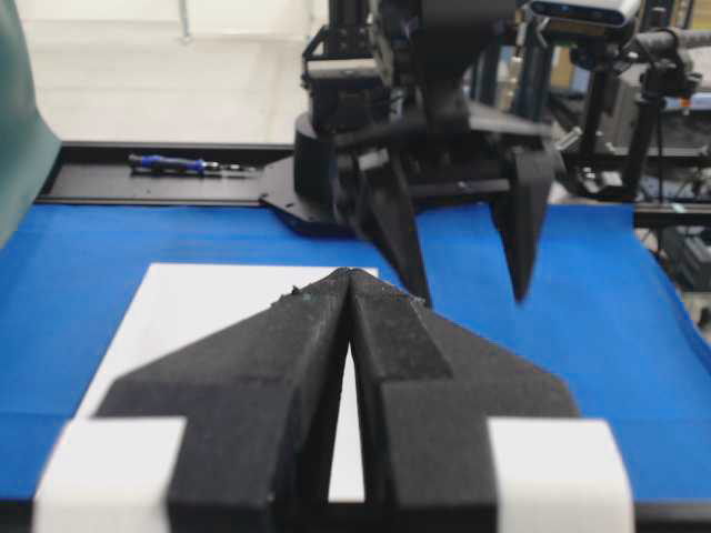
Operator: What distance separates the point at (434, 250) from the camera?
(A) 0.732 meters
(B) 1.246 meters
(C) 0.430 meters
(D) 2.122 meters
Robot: A
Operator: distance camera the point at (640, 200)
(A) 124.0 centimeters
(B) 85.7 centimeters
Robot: B
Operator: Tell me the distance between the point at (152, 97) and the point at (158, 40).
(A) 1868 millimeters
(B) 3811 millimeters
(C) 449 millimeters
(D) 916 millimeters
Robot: D
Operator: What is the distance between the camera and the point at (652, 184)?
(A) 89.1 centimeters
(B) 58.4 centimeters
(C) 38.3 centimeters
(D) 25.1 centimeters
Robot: A
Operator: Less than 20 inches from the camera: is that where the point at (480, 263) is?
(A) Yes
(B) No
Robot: B
